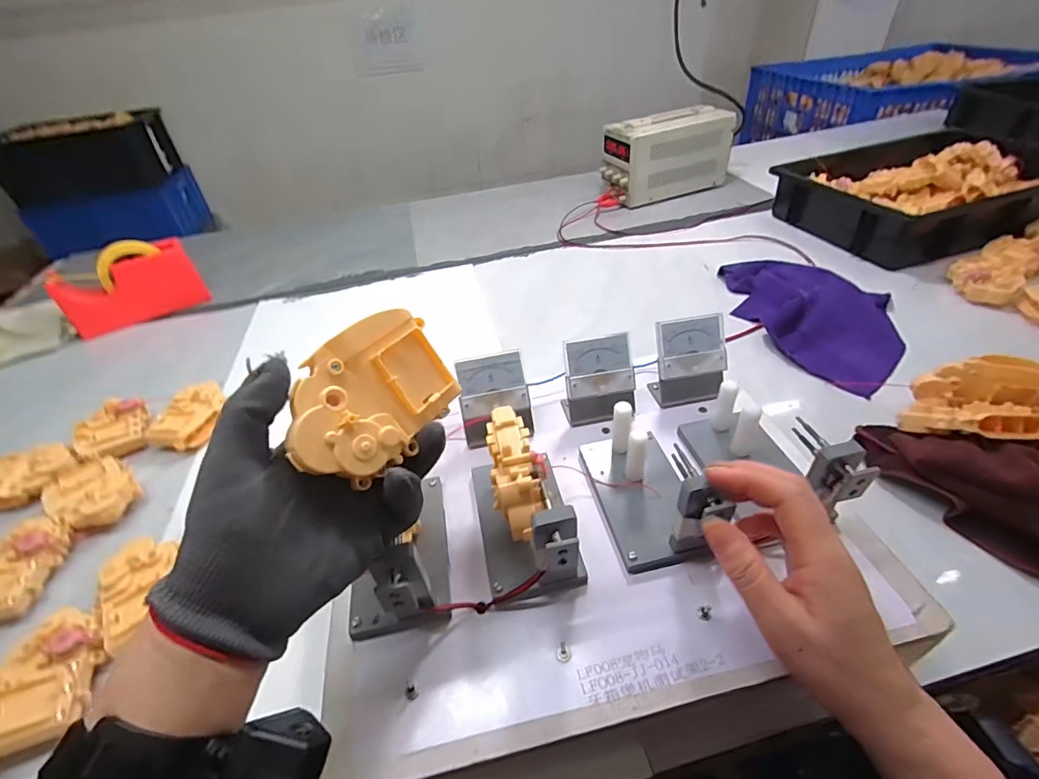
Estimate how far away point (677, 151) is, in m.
0.997
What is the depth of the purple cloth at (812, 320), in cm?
66.7
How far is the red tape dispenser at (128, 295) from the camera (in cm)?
80.1
